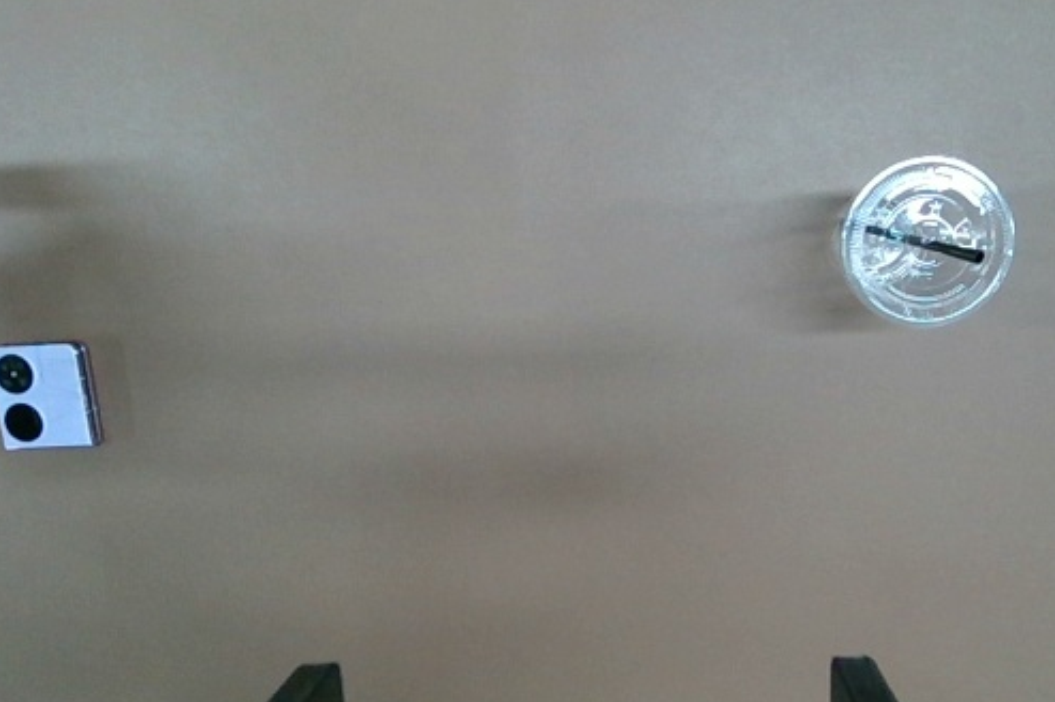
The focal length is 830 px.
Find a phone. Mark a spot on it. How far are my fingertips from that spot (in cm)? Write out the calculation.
Where the fingertips would meet: pixel (589, 673), depth: about 16.4 cm
Phone: pixel (43, 380), depth: about 64.7 cm
Ahead = object depth - fingertip depth = 64.7 - 16.4 = 48.3 cm
Right of the fingertips: about -46.4 cm
Down from the fingertips: about -5.3 cm
Straight-line distance = sqrt(ahead^2 + right^2 + down^2) = sqrt(48.3^2 + (-46.4)^2 + (-5.3)^2) = 67.2 cm
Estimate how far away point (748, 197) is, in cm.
61.1
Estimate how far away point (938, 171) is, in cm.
53.5
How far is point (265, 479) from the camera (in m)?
0.677
